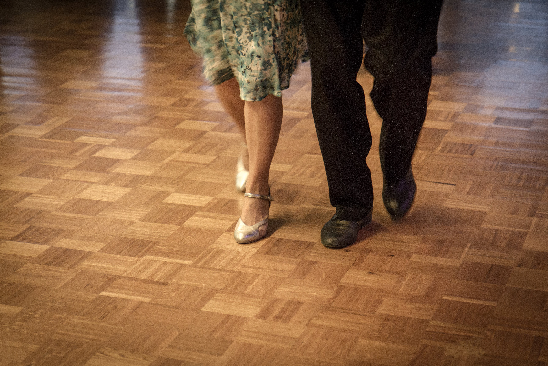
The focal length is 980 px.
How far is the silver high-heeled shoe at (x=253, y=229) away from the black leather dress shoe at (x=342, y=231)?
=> 26.9 cm.
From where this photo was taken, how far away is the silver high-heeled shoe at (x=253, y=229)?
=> 296.8 cm.
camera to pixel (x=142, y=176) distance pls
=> 341.1 cm.
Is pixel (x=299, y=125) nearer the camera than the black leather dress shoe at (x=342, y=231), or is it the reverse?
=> The black leather dress shoe at (x=342, y=231).
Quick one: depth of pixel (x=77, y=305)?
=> 266.9 cm.
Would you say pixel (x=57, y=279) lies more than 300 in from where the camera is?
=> No.
